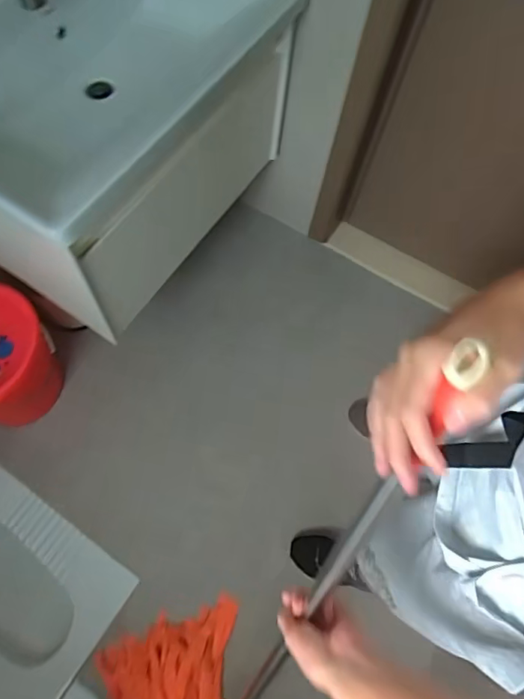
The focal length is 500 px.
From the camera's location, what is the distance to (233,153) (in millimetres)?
1336

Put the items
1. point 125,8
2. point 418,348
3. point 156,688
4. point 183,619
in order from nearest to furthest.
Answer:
1. point 418,348
2. point 125,8
3. point 156,688
4. point 183,619

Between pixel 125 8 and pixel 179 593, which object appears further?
pixel 179 593

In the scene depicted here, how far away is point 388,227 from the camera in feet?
5.70

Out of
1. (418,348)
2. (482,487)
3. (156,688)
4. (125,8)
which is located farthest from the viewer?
(156,688)

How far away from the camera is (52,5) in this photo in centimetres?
91.3

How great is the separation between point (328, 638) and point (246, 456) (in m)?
1.02

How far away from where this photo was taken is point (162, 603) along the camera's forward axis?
1.34 metres

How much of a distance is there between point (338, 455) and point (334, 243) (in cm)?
70.3

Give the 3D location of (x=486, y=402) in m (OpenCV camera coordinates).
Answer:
(0.144, 0.033, 0.339)

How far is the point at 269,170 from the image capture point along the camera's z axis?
1.54 m

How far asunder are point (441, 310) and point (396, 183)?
44.3cm

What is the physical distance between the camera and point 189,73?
1.06 metres

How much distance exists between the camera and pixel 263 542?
1459 mm

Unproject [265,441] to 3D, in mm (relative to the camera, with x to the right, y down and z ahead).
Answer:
(5, 281, 1583)

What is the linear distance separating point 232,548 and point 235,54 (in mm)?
1259

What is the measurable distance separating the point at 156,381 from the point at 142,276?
35.0 centimetres

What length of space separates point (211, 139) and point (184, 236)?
290mm

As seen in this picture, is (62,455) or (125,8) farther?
(62,455)

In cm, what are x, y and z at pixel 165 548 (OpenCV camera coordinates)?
(-27.3, 55.2, 141.6)

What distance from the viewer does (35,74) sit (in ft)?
3.09

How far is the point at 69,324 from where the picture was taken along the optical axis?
1494 mm

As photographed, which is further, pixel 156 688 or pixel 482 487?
pixel 156 688
